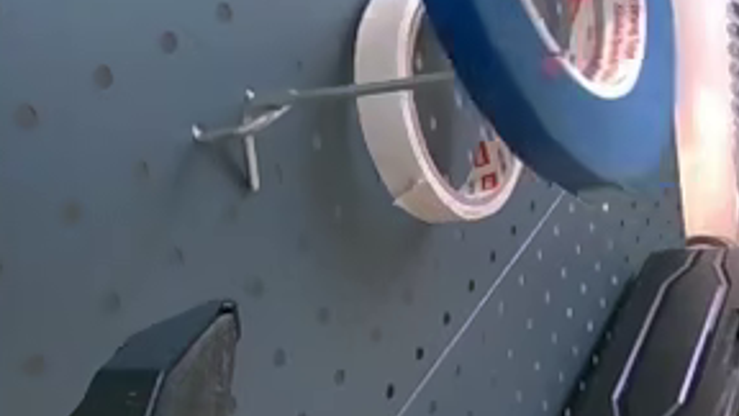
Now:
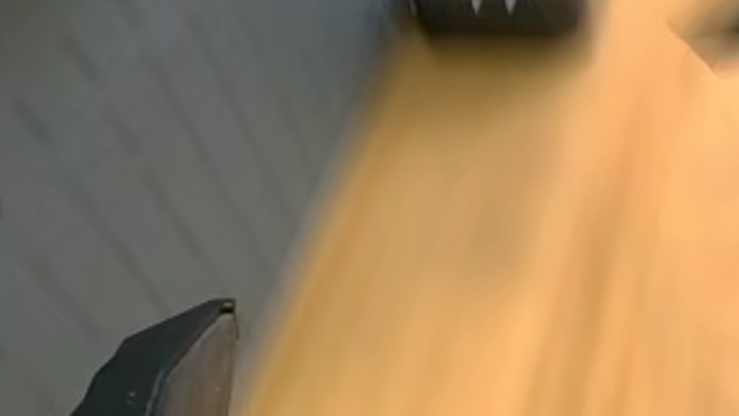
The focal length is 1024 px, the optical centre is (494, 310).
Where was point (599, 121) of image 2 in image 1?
out of view
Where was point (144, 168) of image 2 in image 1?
out of view
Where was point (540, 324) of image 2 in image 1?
out of view
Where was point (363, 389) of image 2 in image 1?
out of view
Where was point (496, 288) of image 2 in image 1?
out of view
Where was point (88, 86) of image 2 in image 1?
out of view
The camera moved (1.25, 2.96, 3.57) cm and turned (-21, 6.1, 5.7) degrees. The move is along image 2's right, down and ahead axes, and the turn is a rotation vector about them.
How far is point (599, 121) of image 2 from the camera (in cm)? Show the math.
In image 1: out of view, so can't triangulate
Depth by eye ≈ 46.2 cm
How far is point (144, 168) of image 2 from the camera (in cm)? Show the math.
In image 1: out of view, so can't triangulate
Depth by eye ≈ 31.0 cm
